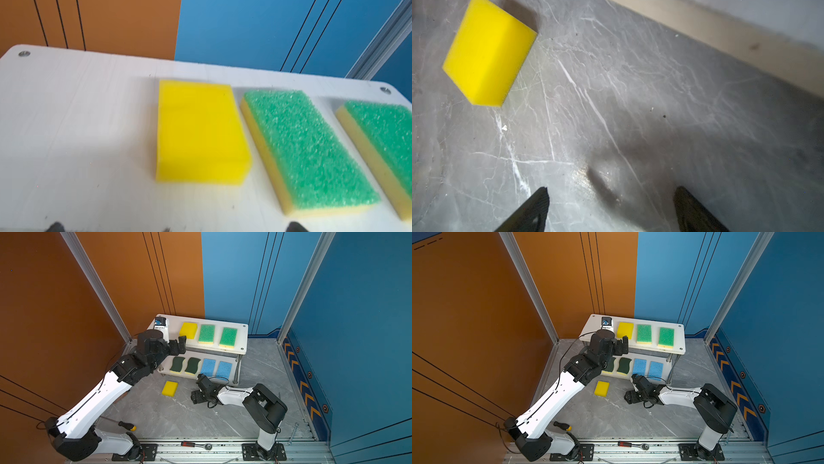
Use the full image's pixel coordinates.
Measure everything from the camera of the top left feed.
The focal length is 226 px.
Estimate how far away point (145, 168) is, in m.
0.183
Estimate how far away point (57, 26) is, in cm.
45.3
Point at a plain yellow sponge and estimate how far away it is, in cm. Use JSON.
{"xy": [199, 133], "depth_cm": 17.6}
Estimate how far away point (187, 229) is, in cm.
15.5
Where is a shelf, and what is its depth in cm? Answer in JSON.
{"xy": [36, 137], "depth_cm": 19.1}
